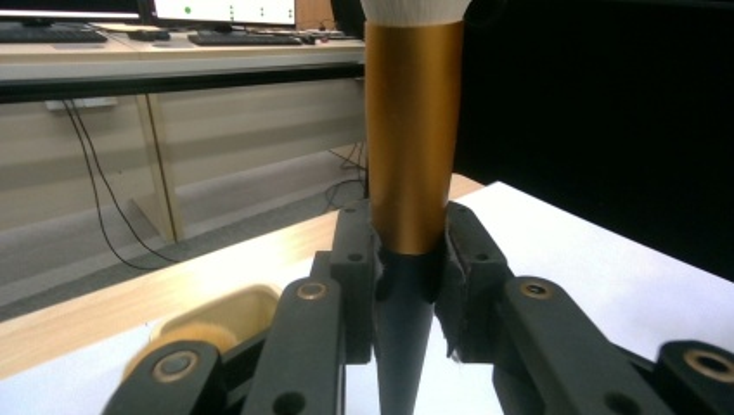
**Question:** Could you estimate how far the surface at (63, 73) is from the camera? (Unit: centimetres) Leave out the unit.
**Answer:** 81.0

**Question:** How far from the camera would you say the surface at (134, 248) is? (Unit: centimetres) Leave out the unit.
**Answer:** 140.2

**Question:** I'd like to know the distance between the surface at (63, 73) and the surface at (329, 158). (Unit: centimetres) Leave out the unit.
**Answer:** 133.9

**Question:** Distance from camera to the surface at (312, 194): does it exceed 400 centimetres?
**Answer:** no

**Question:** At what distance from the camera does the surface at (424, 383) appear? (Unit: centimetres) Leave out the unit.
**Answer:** 32.4

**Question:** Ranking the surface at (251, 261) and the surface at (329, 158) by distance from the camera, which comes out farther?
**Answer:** surface at (329, 158)

